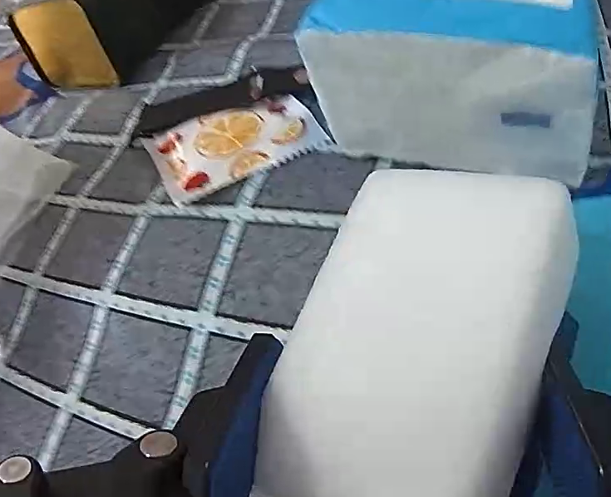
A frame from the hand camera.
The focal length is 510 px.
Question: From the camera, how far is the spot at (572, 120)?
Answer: 12.8 cm.

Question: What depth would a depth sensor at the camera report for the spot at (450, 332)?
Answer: 9.7 cm.

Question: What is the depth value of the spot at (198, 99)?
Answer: 22.5 cm.

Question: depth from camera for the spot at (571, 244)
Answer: 10.4 cm.

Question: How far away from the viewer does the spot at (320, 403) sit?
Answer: 10.1 cm.

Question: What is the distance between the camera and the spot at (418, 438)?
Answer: 9.0 cm.

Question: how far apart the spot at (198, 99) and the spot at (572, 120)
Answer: 16.2 cm.

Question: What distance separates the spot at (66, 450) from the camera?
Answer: 14.5 cm.

